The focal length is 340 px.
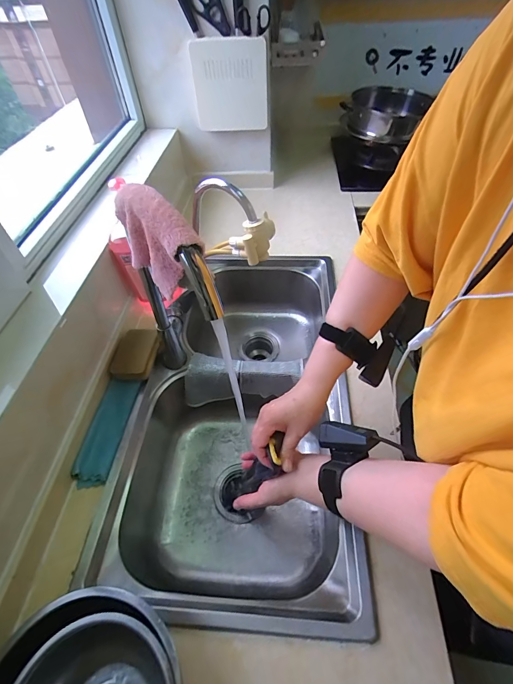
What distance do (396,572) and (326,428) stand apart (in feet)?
0.702

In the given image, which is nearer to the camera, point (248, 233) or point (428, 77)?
point (248, 233)

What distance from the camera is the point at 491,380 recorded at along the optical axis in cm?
28.0

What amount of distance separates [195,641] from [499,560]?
37.9 cm

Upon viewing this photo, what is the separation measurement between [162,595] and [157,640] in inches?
3.55

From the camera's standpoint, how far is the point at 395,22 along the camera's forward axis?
0.999m

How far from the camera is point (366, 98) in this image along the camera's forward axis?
1.086 m

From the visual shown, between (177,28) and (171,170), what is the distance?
420mm

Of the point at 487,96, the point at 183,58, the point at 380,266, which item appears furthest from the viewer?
the point at 183,58

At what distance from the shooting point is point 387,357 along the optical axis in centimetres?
45.5

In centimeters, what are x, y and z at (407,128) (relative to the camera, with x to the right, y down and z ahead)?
(47.3, -67.2, 102.7)

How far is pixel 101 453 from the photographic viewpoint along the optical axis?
1.880 feet

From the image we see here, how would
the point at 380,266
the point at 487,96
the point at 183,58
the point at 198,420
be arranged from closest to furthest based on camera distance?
the point at 487,96, the point at 380,266, the point at 198,420, the point at 183,58

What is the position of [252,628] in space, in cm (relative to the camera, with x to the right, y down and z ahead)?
(-0.6, 35.8, 44.0)

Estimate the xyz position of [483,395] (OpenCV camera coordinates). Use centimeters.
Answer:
(19.0, 4.4, 28.4)

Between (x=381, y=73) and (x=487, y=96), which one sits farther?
(x=381, y=73)

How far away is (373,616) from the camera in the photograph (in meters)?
0.440

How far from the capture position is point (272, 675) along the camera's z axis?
418 millimetres

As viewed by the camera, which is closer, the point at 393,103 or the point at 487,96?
the point at 487,96

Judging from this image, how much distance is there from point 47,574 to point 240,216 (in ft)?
2.794

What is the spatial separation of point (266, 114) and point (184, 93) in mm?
267

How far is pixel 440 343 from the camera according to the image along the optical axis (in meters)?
0.362

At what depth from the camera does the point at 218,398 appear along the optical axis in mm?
744
